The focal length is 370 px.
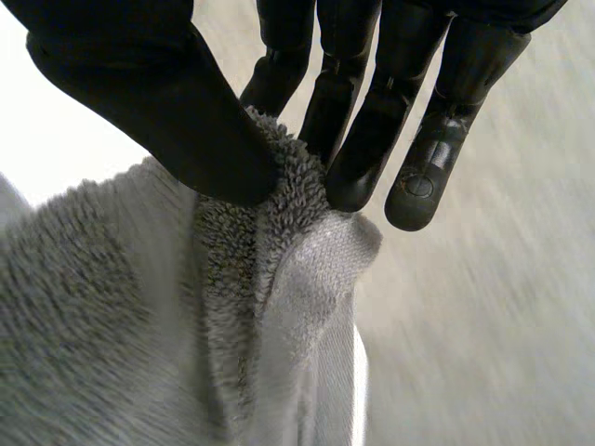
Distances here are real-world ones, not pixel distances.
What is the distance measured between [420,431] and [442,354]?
6.43 inches

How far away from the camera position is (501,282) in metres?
0.573

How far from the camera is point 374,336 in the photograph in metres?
0.640

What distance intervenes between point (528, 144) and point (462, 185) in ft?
0.342

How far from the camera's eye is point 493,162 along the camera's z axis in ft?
1.769

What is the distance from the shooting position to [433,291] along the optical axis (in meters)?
0.599

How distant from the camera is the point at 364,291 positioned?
24.62 inches

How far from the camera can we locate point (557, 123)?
0.510 m

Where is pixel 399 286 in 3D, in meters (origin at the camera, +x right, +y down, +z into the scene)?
(0.175, 0.111, 0.611)

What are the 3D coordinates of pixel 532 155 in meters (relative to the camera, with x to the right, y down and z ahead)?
(0.345, -0.093, 0.526)

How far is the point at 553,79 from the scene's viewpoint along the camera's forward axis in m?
0.500

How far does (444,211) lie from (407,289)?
142 millimetres

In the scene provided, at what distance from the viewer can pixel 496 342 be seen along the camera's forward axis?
1.950 feet

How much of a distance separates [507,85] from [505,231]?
8.45 inches

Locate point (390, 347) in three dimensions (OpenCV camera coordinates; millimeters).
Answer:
(167, 222, 637)

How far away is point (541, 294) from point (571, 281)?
0.147ft

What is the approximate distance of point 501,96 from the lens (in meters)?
0.518

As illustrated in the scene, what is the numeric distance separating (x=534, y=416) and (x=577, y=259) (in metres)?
0.279
